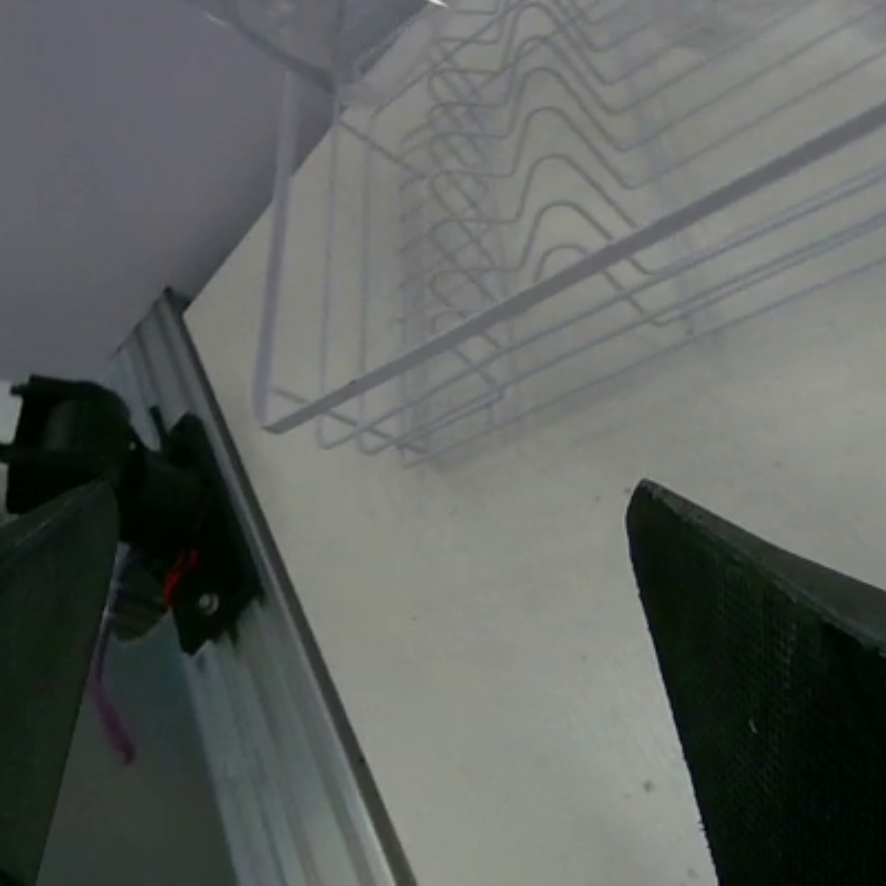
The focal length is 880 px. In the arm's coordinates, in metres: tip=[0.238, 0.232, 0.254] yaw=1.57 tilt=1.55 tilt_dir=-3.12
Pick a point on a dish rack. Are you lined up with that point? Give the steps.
Dish rack: at (585, 189)
Where the gripper would land if lowered straight down: (856, 749)
Error right in the image ~ -0.046 m
Error up in the image ~ 0.312 m
Image right, in the arm's axes = (cos(yaw), sin(yaw)) = (cos(1.57), sin(1.57)) = (0.001, 1.000)
Image up, in the arm's axes = (-sin(yaw), cos(yaw)) = (-1.000, 0.001)
Move = error right * image right + error up * image up = -0.046 * (0.001, 1.000) + 0.312 * (-1.000, 0.001) = (-0.312, -0.046) m
Target = tip + move = (0.238, 0.232) + (-0.312, -0.046) = (-0.074, 0.186) m
Length of the move = sqrt((-0.312)**2 + (-0.046)**2) = 0.315 m
Lined up (within 0.02 m)? 0.315 >= 0.02, so no
